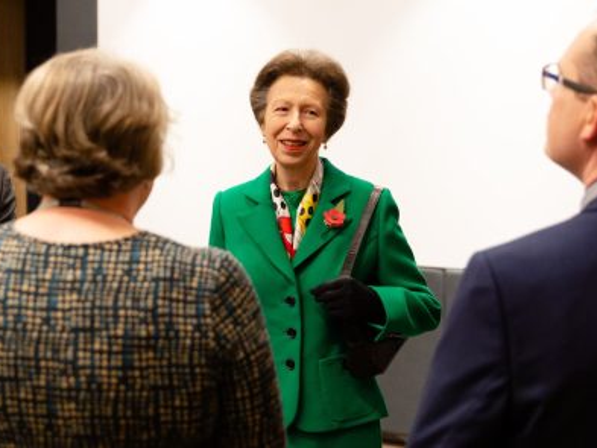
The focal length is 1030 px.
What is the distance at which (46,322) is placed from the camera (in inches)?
54.1

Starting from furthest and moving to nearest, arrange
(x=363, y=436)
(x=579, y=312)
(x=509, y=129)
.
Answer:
1. (x=509, y=129)
2. (x=363, y=436)
3. (x=579, y=312)

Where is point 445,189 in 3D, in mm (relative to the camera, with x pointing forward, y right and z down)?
(4718, 662, -158)

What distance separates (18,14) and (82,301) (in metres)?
8.87

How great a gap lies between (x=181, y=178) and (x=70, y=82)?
3.38 metres

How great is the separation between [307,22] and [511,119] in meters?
1.02

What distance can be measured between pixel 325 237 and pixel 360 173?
7.41ft

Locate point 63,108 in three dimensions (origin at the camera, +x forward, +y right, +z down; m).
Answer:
(1.41, -0.33, -0.16)

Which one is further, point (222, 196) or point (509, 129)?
point (509, 129)

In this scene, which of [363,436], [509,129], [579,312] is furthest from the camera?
[509,129]

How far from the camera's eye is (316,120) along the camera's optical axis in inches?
107

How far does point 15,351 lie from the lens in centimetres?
138

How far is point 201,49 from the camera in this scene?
4726mm

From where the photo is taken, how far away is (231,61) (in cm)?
472

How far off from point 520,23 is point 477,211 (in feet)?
2.75

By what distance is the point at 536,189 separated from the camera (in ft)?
14.9

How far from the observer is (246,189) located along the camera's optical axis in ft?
9.08

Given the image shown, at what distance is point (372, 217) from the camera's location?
2646 mm

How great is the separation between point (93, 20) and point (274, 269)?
2.59 m

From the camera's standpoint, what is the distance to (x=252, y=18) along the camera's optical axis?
15.6 feet

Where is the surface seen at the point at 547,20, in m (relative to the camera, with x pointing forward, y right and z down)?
(4.46, 1.05, -0.86)

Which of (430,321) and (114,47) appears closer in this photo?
(430,321)

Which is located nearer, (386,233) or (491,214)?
(386,233)
